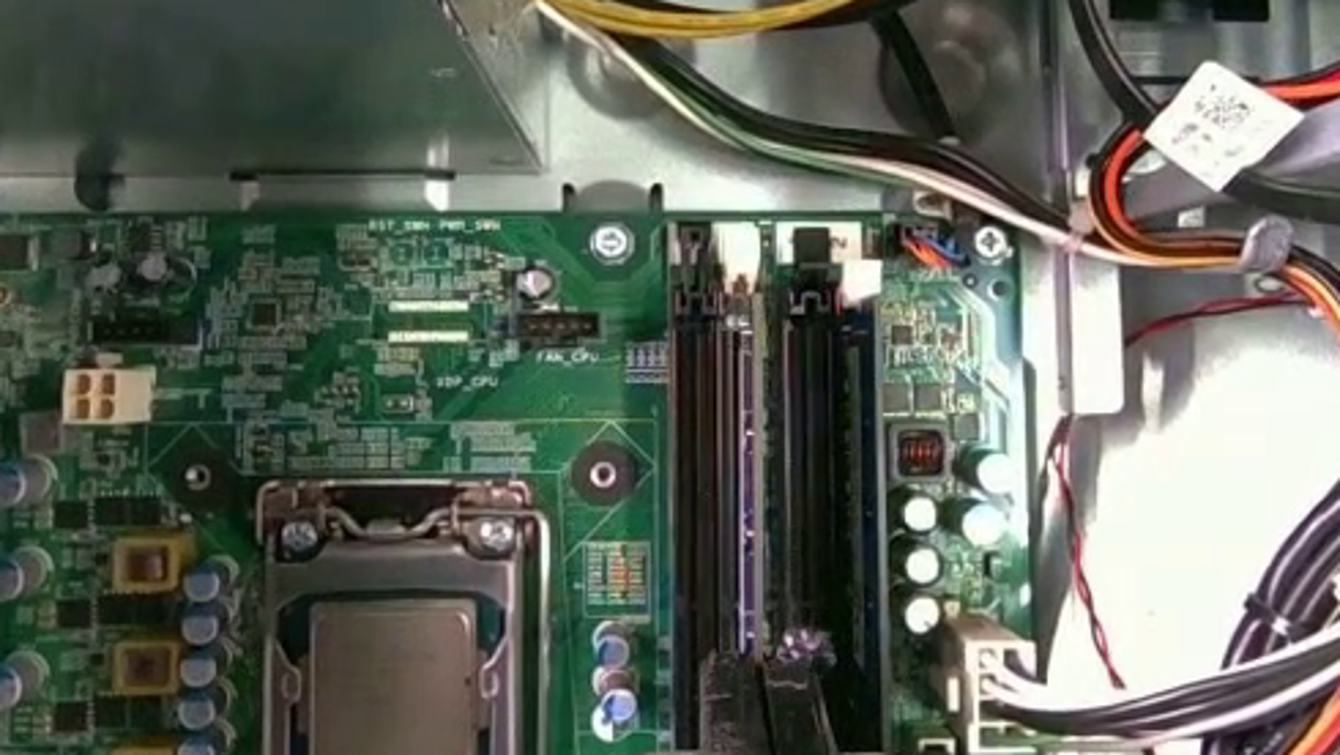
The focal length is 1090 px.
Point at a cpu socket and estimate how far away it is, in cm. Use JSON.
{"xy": [392, 685], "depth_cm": 19.4}
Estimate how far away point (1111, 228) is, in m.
0.191
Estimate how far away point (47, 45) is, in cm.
12.7
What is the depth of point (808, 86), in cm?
22.1
